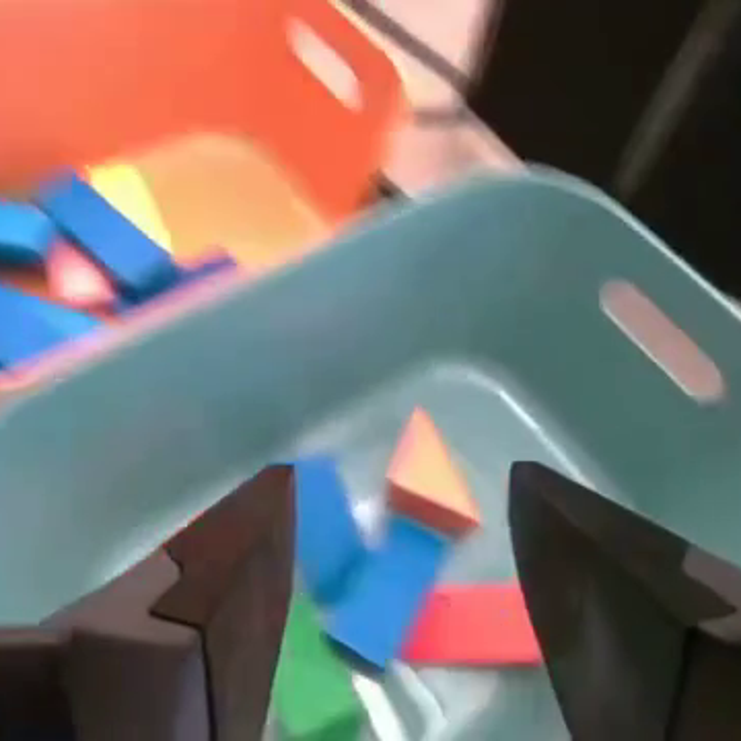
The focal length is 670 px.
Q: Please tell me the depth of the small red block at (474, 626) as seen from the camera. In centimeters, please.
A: 27.9 centimeters
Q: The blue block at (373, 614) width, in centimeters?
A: 3.0 centimeters
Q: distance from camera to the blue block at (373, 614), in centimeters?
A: 26.9 centimeters
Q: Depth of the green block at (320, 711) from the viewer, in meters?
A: 0.234 meters
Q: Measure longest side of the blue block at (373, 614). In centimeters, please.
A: 6.2 centimeters
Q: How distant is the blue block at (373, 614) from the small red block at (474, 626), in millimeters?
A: 45 millimeters
